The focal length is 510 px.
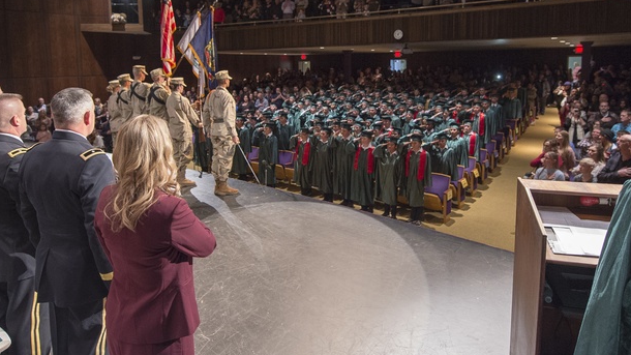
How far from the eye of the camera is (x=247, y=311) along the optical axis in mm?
3383

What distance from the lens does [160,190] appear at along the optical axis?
171 centimetres

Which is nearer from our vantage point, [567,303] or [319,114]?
[567,303]

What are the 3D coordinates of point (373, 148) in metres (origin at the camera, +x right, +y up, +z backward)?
(0.78, 0.39, -6.84)

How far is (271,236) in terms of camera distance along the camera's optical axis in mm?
4699

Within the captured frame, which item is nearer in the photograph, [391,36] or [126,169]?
[126,169]

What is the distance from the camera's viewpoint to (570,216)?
2.23m

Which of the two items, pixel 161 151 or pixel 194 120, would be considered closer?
pixel 161 151

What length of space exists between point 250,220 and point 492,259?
7.52ft

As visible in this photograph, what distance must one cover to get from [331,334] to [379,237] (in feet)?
5.49

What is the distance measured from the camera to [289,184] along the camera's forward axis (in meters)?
8.92

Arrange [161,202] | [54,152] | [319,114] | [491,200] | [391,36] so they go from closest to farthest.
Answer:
[161,202]
[54,152]
[491,200]
[319,114]
[391,36]

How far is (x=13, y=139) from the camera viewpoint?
2.40 meters

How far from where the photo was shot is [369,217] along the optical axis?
5.23 m

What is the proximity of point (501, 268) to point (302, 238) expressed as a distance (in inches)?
66.3

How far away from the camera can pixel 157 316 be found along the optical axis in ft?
5.75

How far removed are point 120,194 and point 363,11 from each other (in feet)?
43.5

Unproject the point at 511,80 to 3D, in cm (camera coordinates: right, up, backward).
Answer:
(624, 311, -1639)

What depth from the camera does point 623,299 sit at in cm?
140

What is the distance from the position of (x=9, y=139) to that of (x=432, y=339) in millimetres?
2501

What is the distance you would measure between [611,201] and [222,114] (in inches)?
197

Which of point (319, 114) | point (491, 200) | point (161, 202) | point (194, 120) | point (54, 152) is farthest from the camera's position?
point (319, 114)

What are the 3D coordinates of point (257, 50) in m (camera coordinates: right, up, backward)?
(-1.88, 4.09, -16.37)
